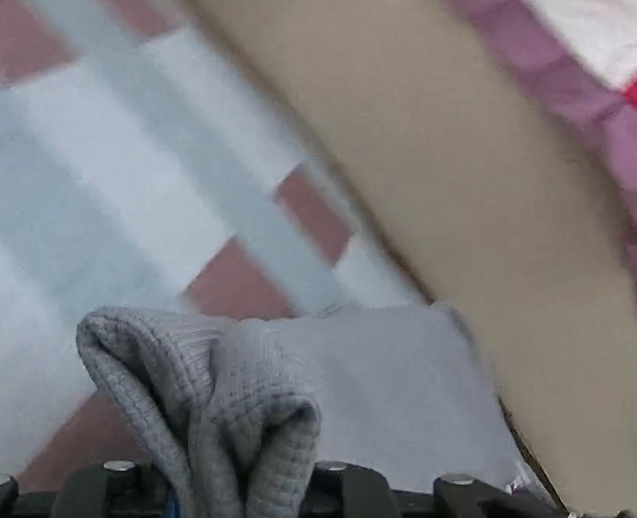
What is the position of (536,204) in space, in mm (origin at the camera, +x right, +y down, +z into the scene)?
(184, -47, 462)

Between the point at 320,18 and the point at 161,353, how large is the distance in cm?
38.3

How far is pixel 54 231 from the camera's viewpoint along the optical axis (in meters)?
0.234

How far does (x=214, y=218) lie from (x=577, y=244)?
1.030ft

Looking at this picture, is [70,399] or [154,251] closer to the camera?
[70,399]

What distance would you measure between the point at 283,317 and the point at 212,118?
148mm

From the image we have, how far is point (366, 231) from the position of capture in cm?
48.9

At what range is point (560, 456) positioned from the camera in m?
0.563

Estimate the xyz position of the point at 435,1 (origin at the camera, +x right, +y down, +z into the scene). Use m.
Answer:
(0.096, -0.197, 0.410)

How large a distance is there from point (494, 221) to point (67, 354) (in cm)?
37.2

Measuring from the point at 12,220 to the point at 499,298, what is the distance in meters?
0.414

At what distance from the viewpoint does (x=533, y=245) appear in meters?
0.477

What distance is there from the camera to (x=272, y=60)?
0.461 meters

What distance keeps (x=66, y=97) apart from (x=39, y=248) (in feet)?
0.334

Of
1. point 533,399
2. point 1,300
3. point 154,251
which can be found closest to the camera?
point 1,300

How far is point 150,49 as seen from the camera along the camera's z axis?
0.370 meters

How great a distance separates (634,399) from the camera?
1.674 feet

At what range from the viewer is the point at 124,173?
0.954 ft

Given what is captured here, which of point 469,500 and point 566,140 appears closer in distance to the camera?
point 469,500

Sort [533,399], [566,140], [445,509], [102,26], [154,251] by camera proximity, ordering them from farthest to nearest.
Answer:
[533,399]
[566,140]
[102,26]
[154,251]
[445,509]

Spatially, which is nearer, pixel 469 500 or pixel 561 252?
pixel 469 500

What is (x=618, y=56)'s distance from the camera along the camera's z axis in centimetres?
37.5

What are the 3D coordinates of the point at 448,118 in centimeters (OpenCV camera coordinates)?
(10.7, -11.3, 45.0)
